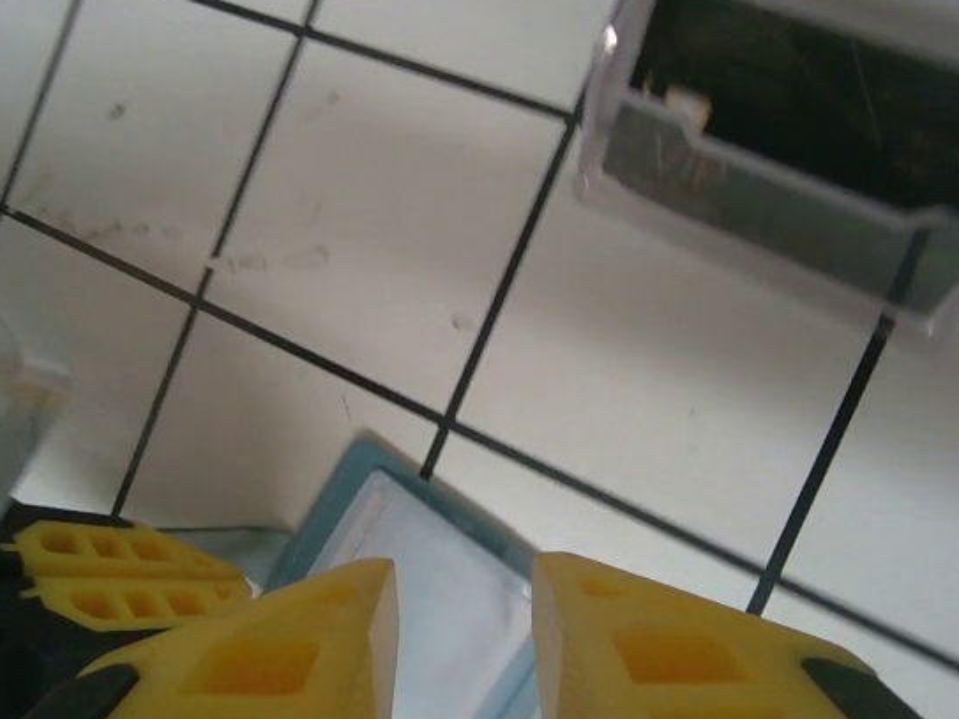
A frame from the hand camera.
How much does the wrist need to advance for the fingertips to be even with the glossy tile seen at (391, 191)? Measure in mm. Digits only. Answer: 154
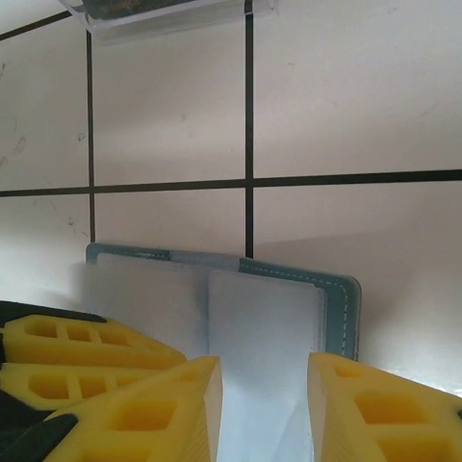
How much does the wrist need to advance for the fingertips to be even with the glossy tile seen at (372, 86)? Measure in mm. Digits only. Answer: 82
